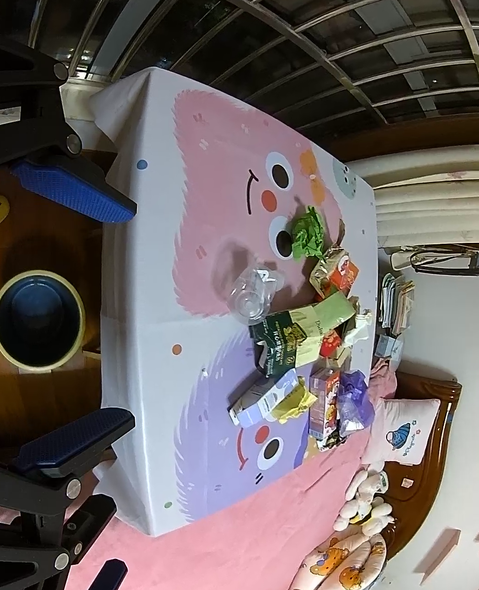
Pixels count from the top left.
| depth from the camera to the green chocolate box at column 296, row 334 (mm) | 380 |
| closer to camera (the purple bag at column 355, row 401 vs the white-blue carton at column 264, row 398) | white-blue carton |
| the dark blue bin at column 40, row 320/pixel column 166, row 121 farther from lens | dark blue bin at column 40, row 320 |
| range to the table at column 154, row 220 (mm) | 262 |
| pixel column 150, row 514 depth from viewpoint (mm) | 267 |
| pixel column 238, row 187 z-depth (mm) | 337 |
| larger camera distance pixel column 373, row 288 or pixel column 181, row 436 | pixel column 373, row 288 |
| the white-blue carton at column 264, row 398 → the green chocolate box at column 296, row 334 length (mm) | 97 |
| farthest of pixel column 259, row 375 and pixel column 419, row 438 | pixel column 419, row 438 |
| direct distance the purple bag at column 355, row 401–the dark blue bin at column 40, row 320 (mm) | 842 |
